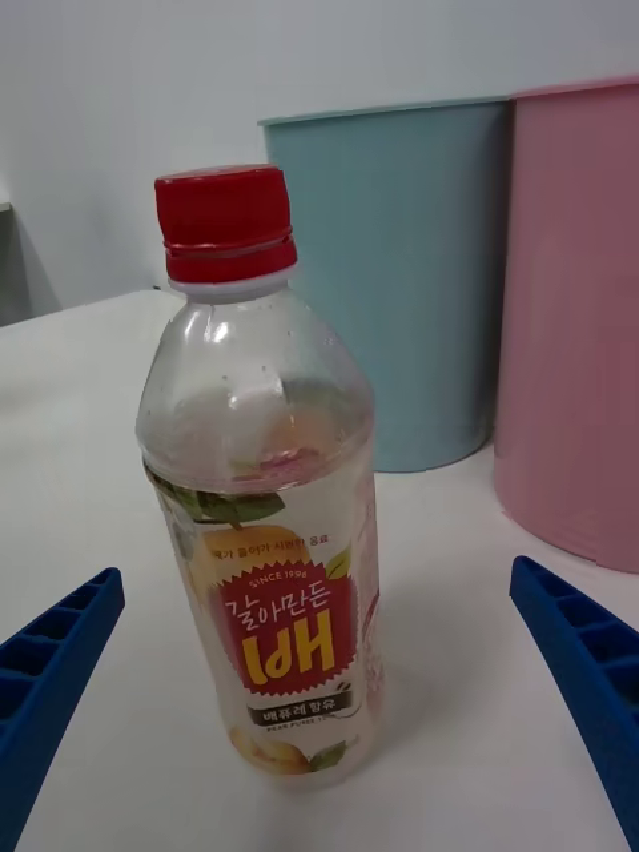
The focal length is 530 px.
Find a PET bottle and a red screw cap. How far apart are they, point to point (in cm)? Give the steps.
PET bottle: at (260, 506), depth ~ 12.8 cm
Red screw cap: at (225, 225), depth ~ 11.1 cm
Difference in the image plane ~ 6.2 cm
Depth difference = 12.8 - 11.1 = 1.7 cm
Distance = sqrt(difference in the image plane**2 + depth difference**2) = sqrt(6.2**2 + 1.7**2) = 6.4 cm
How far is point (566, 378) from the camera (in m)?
0.245
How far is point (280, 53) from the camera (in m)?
0.492
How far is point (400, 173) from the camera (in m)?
0.261
